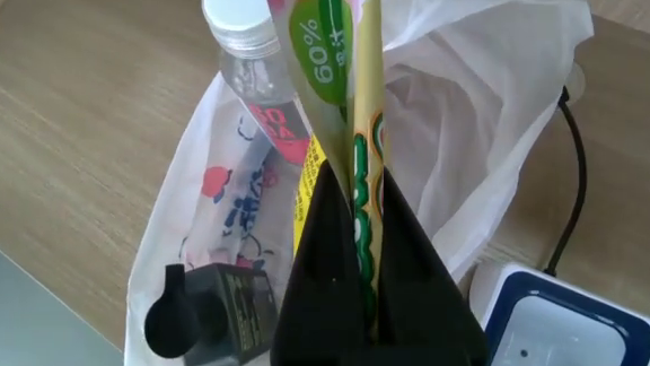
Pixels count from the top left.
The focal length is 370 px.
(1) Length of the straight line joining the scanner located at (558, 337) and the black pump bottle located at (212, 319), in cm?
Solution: approximately 20.9 cm
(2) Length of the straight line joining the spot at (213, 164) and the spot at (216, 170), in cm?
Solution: approximately 0.5 cm
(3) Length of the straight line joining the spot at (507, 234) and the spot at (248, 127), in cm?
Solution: approximately 23.5 cm
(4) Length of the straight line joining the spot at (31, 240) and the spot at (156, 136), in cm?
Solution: approximately 16.2 cm
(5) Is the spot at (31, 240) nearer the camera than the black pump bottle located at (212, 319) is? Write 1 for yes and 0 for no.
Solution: 0
